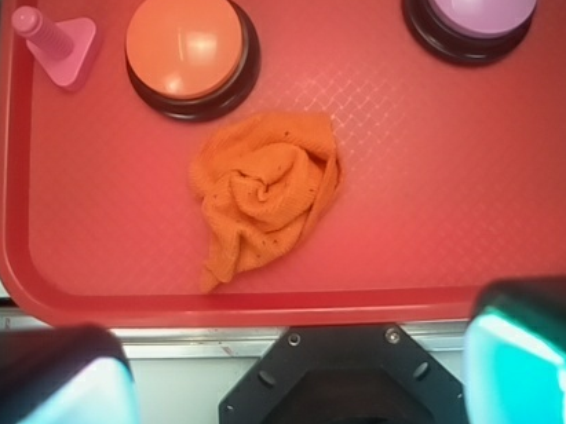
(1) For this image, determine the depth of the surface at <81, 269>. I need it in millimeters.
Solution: About 294 millimeters.
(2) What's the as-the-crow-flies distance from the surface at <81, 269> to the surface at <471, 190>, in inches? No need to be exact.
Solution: About 10 inches.
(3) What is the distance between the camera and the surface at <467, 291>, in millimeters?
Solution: About 280 millimeters.
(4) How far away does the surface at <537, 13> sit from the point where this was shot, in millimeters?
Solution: About 290 millimeters.
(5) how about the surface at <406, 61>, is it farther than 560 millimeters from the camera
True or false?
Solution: False.
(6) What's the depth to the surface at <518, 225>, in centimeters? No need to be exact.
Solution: About 28 centimeters.
